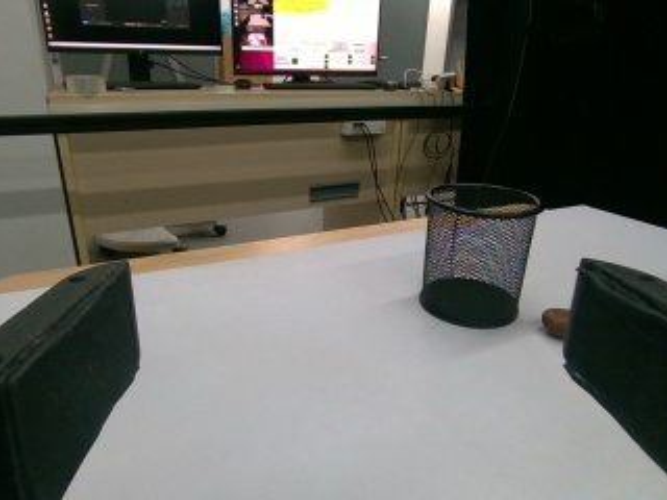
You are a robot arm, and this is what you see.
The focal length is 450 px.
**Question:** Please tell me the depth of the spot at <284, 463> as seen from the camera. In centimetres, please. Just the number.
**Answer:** 23.0

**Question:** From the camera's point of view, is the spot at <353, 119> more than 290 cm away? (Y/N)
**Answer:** N.

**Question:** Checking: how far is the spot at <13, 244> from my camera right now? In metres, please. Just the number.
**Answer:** 1.224

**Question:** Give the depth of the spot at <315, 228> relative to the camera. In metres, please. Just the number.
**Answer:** 2.319

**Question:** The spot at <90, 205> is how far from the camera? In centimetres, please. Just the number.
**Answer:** 132.7

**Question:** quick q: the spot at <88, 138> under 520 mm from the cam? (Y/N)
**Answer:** N.

